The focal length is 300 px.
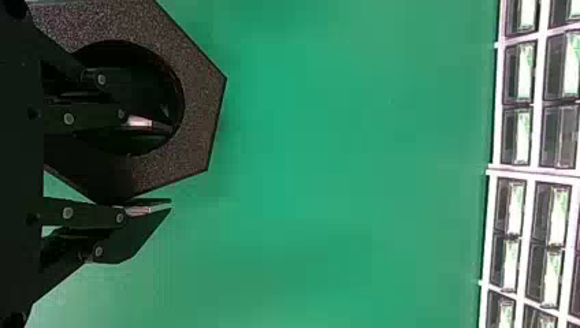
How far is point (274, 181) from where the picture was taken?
11.63 inches

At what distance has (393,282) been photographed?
14.16 inches

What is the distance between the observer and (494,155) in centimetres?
39.9

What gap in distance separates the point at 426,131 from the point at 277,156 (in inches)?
7.20

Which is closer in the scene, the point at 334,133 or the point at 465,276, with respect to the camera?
the point at 334,133

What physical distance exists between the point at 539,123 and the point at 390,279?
26.5 cm

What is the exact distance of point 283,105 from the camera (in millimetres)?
291

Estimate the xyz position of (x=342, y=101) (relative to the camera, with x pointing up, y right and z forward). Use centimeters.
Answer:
(6.8, 5.4, 31.1)

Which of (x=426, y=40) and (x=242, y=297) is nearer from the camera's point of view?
(x=242, y=297)

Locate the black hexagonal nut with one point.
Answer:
(200, 130)

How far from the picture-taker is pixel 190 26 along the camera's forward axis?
25.5cm

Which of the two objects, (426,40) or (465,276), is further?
(465,276)

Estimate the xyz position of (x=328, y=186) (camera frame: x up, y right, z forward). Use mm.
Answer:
(-21, 40, 315)

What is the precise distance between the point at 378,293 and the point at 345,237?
8.9cm

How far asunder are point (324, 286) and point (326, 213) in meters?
0.082

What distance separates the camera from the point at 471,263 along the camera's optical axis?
40.7 centimetres

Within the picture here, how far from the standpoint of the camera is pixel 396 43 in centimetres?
32.4

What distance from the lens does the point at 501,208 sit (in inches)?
15.73
